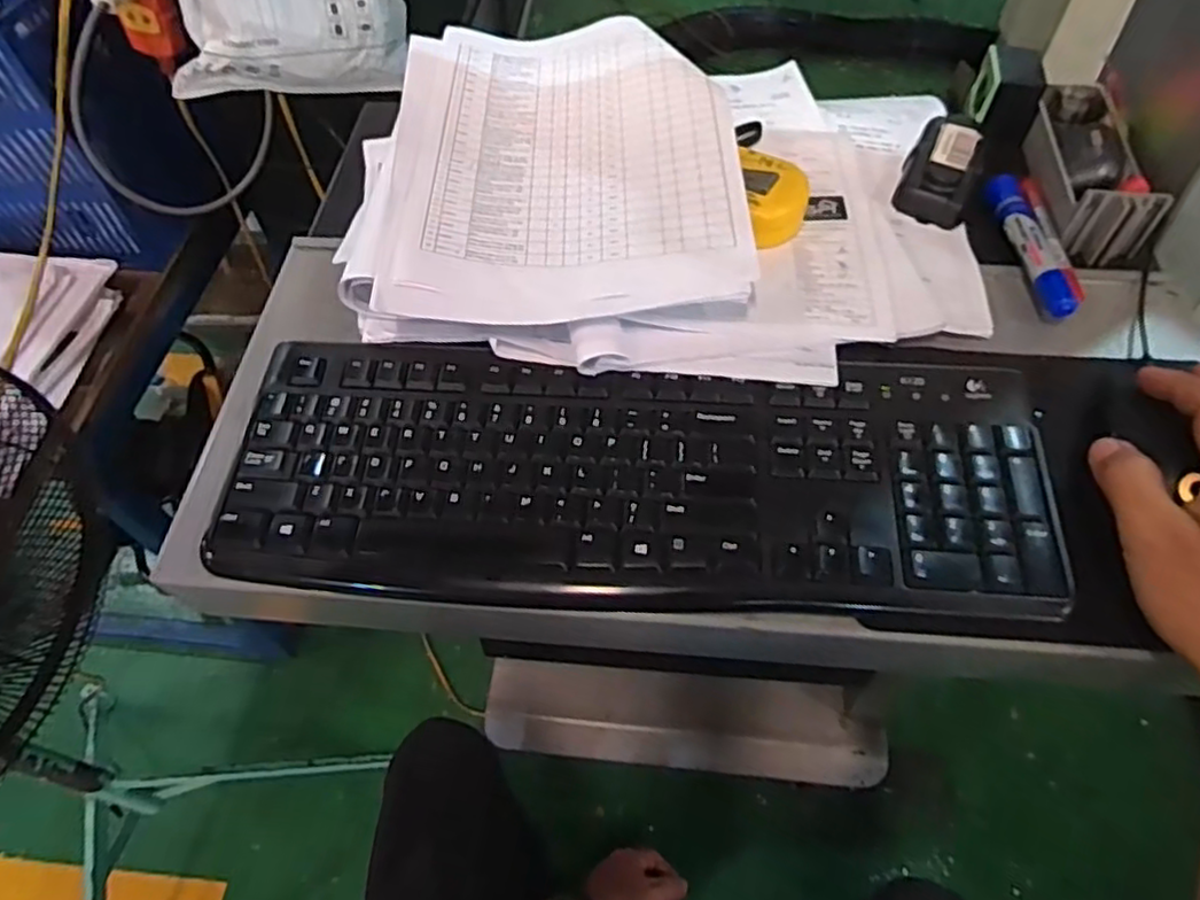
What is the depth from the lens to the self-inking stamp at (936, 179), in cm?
53.3
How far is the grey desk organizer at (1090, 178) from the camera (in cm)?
51.7
